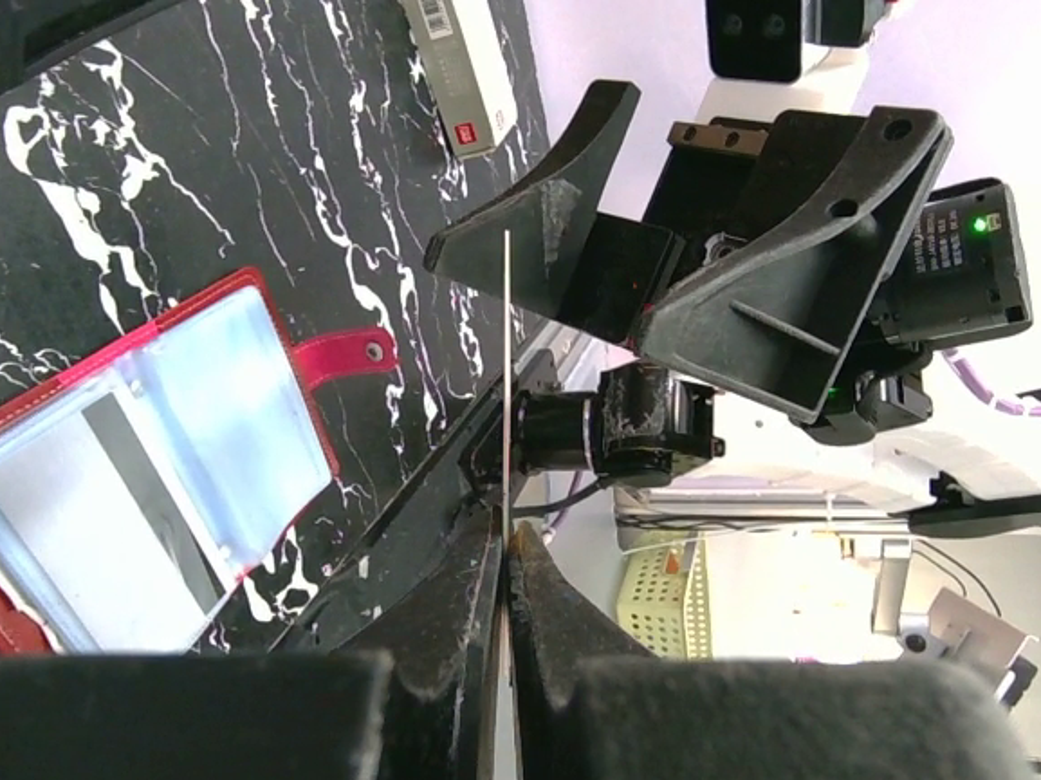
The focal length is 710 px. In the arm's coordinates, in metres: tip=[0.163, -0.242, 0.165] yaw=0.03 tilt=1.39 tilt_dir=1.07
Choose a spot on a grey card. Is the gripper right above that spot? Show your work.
Grey card: at (83, 497)
Spot straight below the gripper: (38, 529)
Offset right in the picture ≈ 0.013 m
Offset up in the picture ≈ 0.010 m
Picture right, in the arm's axes = (cos(yaw), sin(yaw)) = (cos(0.03), sin(0.03)) = (1.000, 0.030)
Picture up, in the arm's axes = (-sin(yaw), cos(yaw)) = (-0.030, 1.000)
Move = offset right × picture right + offset up × picture up = 0.013 × (1.000, 0.030) + 0.010 × (-0.030, 1.000) = (0.013, 0.010) m
Goal = tip + move = (0.163, -0.242) + (0.013, 0.010) = (0.176, -0.232) m
Length of the move = √(0.013² + 0.010²) = 0.016 m
Lined up (within 0.02 m)? 0.016 < 0.02, so yes
